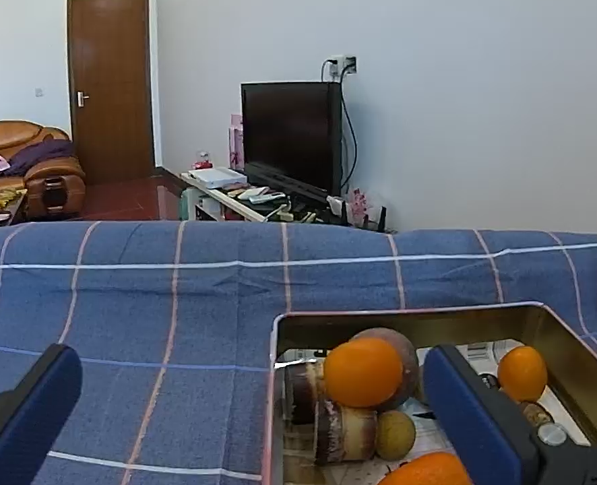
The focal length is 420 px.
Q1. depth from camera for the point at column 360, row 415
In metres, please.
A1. roughly 0.190 m

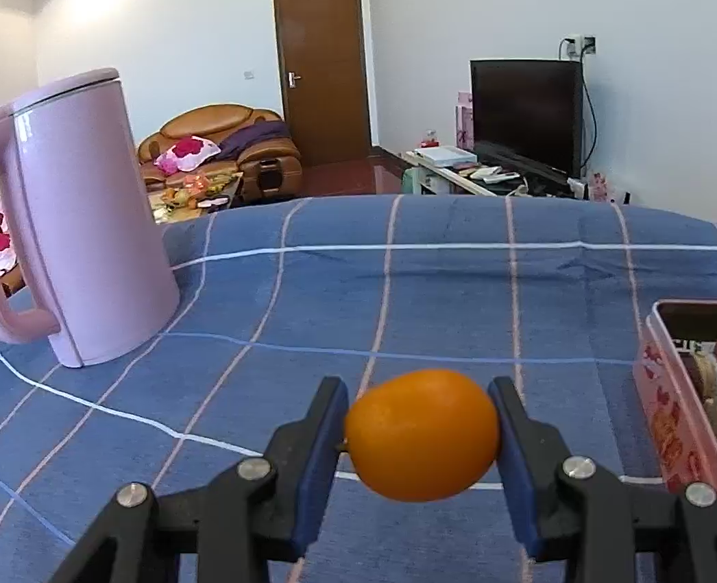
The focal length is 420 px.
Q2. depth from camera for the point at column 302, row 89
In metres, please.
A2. roughly 3.795 m

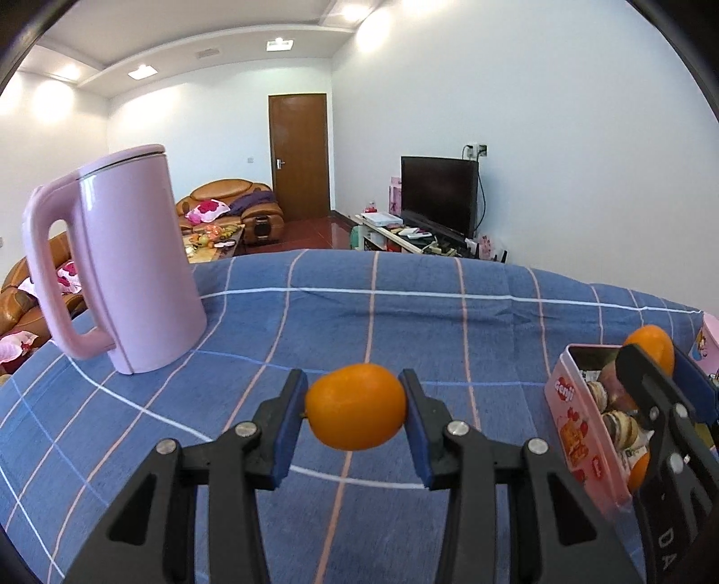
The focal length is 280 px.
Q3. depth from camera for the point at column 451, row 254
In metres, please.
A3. roughly 1.343 m

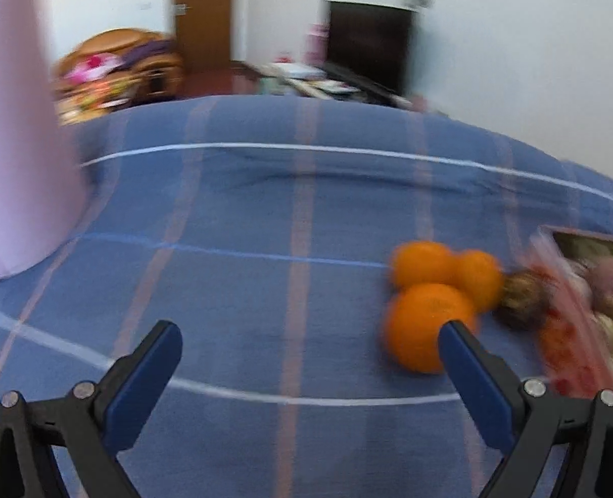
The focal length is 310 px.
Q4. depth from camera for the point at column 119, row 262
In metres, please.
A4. roughly 0.181 m

